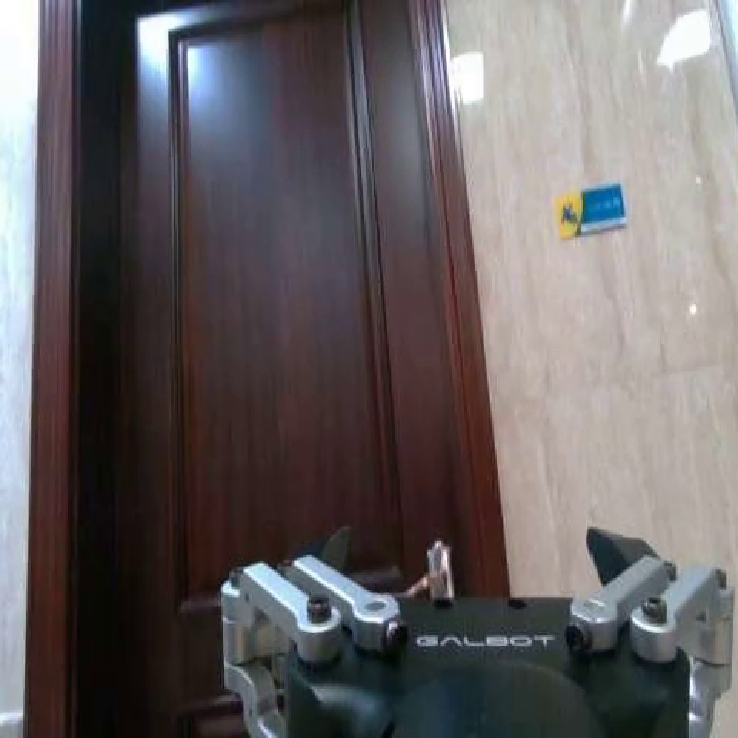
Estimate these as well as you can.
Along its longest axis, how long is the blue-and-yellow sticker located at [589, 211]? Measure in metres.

Roughly 0.126 m

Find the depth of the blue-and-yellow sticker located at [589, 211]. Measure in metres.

Roughly 0.902 m

